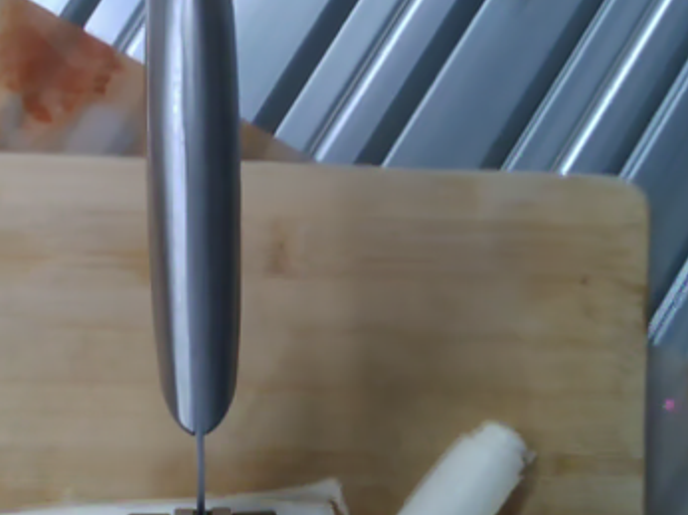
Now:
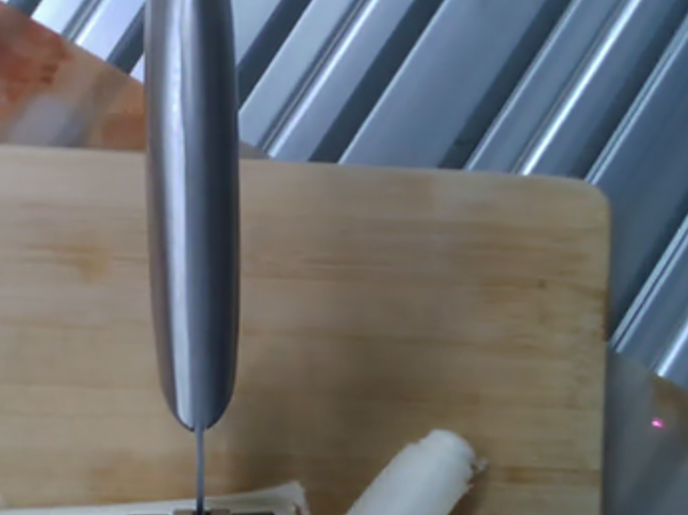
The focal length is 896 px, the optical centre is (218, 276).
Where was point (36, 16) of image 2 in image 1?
[88, 28]
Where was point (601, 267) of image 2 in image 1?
[640, 262]
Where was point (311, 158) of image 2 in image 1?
[355, 161]
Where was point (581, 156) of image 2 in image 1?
[617, 153]
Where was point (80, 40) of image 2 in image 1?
[131, 51]
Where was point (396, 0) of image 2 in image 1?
[436, 7]
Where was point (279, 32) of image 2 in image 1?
[323, 40]
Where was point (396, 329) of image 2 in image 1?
[445, 325]
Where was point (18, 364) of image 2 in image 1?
[83, 367]
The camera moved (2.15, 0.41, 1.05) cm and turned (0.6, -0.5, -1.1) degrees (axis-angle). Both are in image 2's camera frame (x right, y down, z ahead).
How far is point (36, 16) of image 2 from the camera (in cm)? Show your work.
Same point in image 1: (88, 28)
Lens distortion: small
Without the rotation = (88, 28) rotated by (-0.6, 0.5, 1.1) degrees = (101, 36)
Shift in x = 101 − 36 = 65 px
Pixels from centre = 101 − 218 = -117 px
Depth = (focal length × move right − pixels from centre × move ahead) / shift = (896 × 2.15 − (-117) × 1.05) / 65 = (1926.4 − (-122.85)) / 65 = 2049.25 / 65 = 31.5 cm
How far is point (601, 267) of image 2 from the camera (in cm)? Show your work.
Same point in image 1: (640, 262)
Lens distortion: small
Without the rotation = (640, 262) rotated by (-0.6, 0.5, 1.1) degrees = (650, 280)
Shift in x = 650 − 601 = 49 px
Pixels from centre = 650 − 218 = 432 px
Depth = (focal length × move right − pixels from centre × move ahead) / shift = (896 × 2.15 − 432 × 1.05) / 49 = (1926.4 − 453.6) / 49 = 1472.8 / 49 = 30.1 cm
